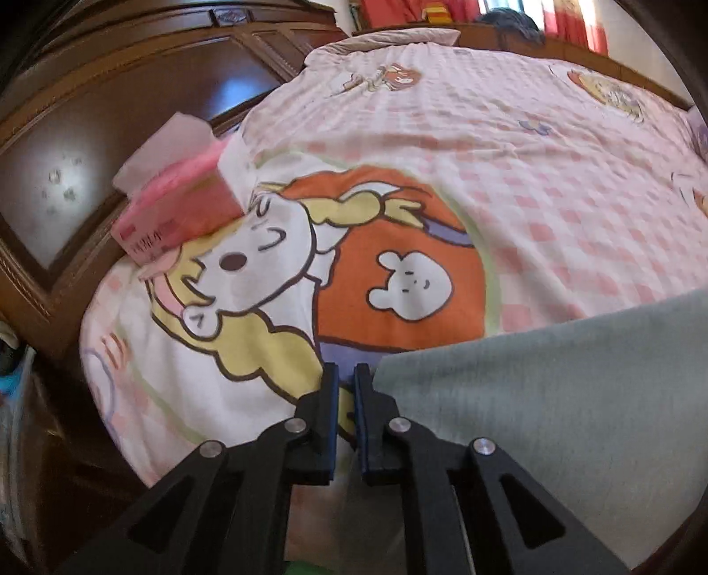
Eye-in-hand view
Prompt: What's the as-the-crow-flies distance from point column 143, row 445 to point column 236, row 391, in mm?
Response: Approximately 93 mm

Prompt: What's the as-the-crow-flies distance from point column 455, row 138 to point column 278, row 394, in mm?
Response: Approximately 282 mm

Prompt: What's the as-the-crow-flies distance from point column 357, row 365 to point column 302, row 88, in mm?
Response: Approximately 585 mm

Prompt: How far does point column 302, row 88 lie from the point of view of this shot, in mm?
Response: Approximately 459 mm

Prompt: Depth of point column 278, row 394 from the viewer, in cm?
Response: Approximately 10.8 cm

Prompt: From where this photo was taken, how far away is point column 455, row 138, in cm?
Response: Approximately 24.3 cm

